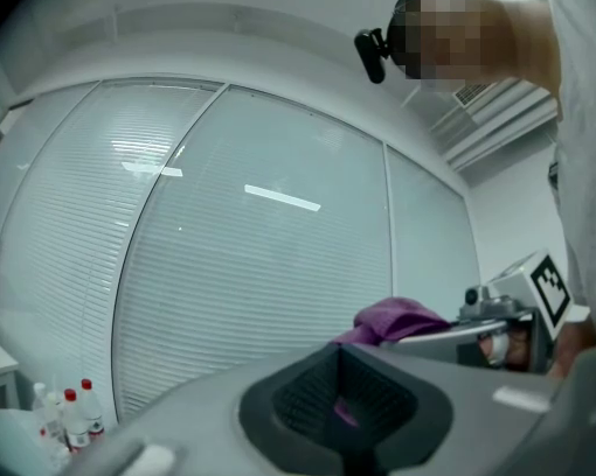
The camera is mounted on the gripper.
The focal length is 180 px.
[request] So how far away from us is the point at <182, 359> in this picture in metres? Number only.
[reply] 0.465
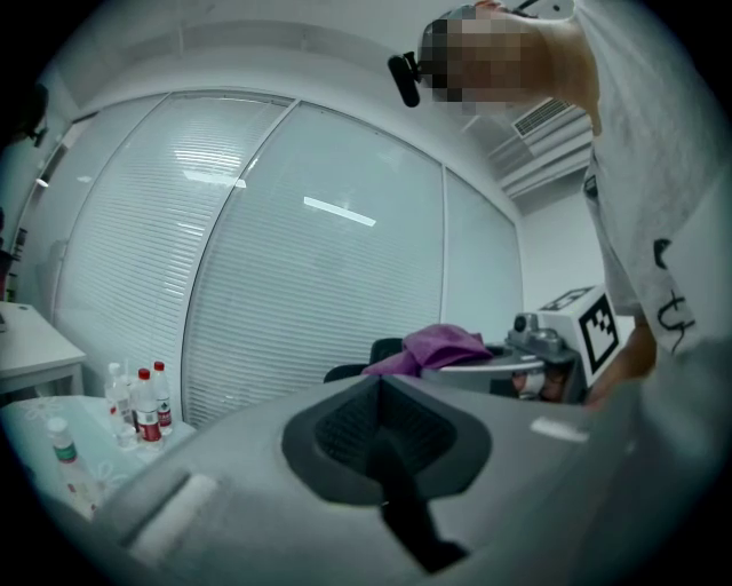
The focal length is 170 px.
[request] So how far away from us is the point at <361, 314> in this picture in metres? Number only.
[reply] 0.721
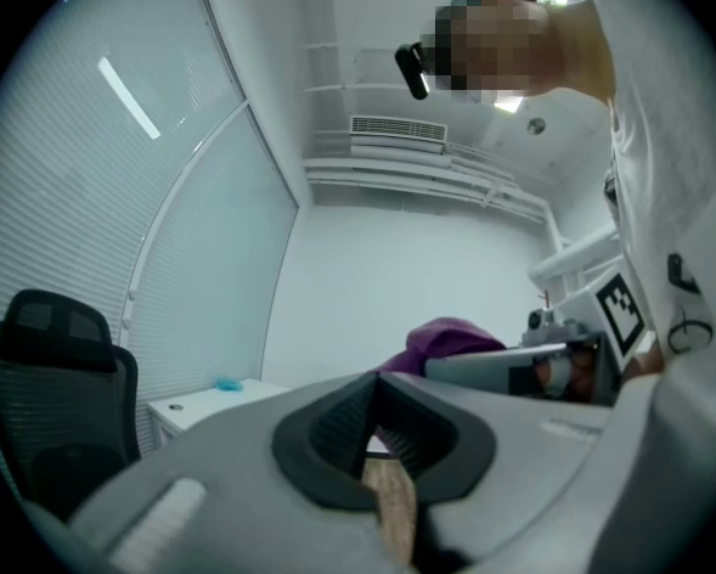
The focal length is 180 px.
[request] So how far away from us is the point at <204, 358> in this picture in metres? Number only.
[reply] 0.842
